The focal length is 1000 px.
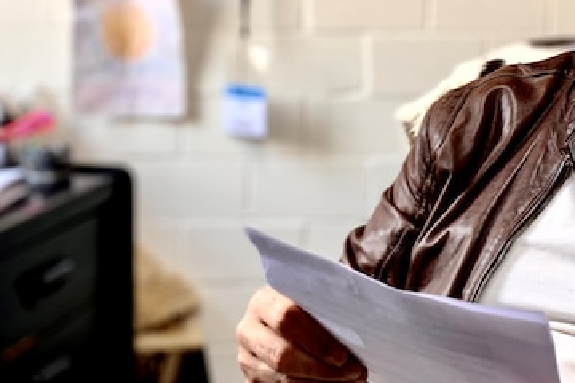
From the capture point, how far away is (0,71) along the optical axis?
7.06 feet

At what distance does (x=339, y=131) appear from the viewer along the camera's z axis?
2145 mm

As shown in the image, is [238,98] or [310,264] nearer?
[310,264]

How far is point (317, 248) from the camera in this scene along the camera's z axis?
220 cm

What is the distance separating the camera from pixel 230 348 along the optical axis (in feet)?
7.38

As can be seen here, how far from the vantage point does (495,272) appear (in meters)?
1.01

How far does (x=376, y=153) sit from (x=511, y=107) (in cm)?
110

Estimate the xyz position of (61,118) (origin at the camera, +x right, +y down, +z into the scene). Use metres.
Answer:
(-0.48, -0.16, 2.16)

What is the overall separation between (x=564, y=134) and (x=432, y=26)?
1.12 metres

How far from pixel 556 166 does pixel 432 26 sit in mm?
1134

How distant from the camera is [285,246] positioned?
2.56ft

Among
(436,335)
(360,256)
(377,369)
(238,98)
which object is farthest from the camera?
(238,98)

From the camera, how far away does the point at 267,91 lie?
213cm

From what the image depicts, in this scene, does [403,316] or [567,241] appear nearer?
[403,316]

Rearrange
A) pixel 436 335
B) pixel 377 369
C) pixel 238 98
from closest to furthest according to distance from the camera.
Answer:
pixel 436 335 < pixel 377 369 < pixel 238 98

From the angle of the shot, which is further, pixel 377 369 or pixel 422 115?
pixel 422 115

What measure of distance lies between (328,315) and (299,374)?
0.42 ft

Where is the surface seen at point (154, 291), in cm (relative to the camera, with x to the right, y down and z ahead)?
(-28, 21, 218)

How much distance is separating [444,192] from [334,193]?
1116mm

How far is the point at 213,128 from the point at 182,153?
0.28 feet

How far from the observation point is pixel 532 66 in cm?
109

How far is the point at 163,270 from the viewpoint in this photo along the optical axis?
221cm

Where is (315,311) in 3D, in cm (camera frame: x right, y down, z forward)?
(2, 10, 86)
